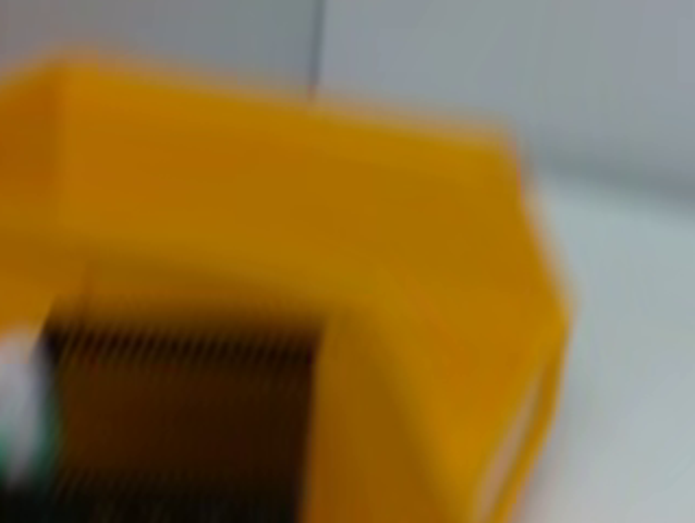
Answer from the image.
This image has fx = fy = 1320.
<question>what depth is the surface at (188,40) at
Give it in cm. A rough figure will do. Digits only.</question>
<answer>69</answer>
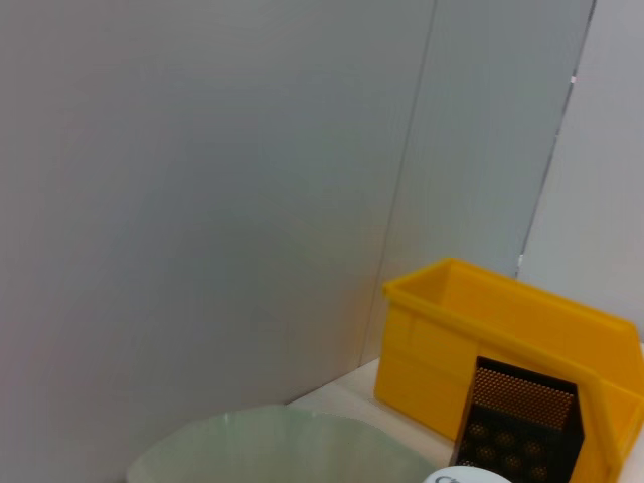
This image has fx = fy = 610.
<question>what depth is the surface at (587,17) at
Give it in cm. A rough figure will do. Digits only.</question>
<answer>82</answer>
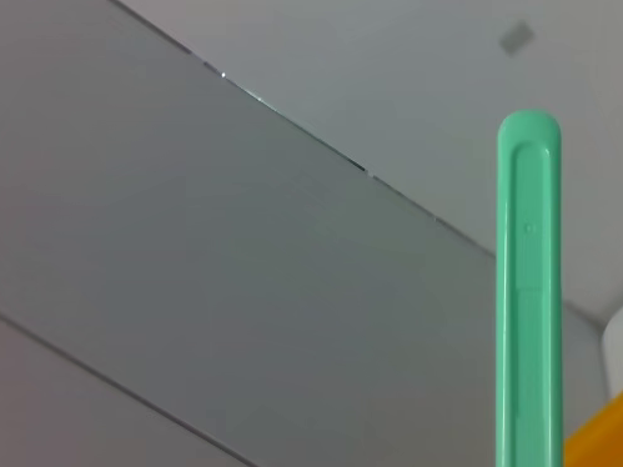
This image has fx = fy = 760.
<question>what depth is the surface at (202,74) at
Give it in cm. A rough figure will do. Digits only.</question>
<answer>78</answer>
